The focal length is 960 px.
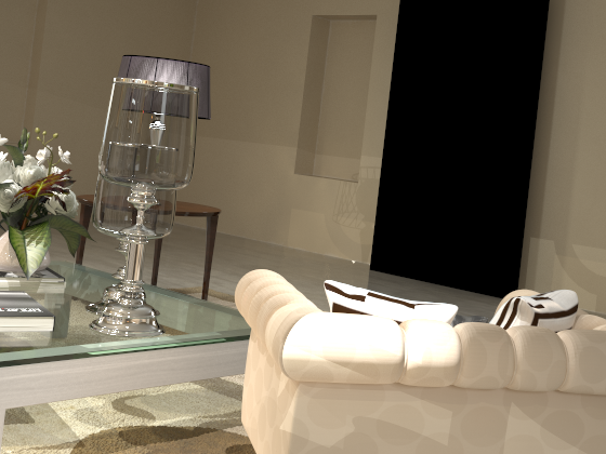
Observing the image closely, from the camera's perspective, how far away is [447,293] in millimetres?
6302

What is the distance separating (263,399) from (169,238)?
5.65m

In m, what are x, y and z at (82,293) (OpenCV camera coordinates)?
(-0.89, 0.26, 4.00)

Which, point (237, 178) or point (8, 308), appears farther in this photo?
point (237, 178)

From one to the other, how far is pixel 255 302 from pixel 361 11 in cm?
571

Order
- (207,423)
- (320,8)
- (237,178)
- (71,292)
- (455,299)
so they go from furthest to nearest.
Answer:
(237,178), (320,8), (455,299), (71,292), (207,423)

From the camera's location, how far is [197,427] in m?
2.90

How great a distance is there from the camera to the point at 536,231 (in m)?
6.45

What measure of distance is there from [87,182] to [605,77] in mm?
4450

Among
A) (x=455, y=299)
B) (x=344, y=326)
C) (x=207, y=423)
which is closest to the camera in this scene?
(x=344, y=326)

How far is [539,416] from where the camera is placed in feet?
6.52

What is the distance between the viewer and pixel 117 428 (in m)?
2.81

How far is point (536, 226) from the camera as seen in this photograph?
6.45 m

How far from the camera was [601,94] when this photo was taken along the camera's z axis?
6.12 m

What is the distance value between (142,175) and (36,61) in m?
5.72

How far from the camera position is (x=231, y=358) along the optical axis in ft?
9.09

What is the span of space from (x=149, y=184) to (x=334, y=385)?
917mm

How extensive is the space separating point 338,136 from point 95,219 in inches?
206

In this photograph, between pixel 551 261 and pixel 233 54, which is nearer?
pixel 551 261

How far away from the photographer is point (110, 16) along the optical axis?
27.0ft

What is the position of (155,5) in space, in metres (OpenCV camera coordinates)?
(-1.33, -1.98, 8.54)

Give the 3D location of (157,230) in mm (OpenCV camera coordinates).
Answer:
(-426, 9, 2859)

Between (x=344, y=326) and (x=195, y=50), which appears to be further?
(x=195, y=50)
